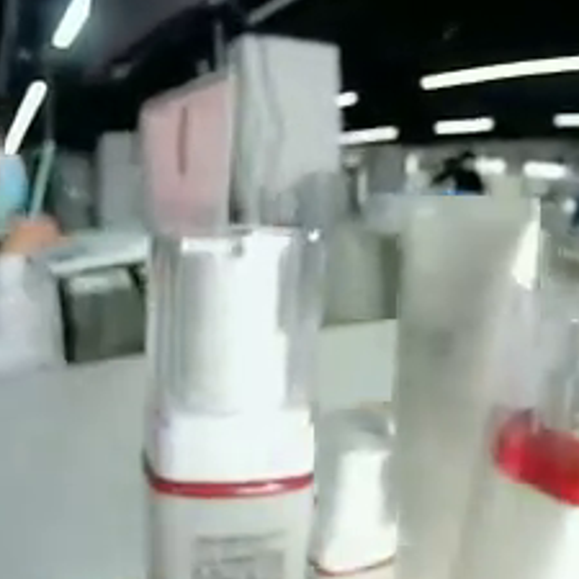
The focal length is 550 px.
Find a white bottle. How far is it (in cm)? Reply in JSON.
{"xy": [232, 294], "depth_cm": 8.0}
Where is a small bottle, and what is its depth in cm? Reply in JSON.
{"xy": [546, 544], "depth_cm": 11.0}
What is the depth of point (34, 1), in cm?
342.3
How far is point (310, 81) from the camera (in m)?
4.432
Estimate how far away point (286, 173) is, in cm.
434.7
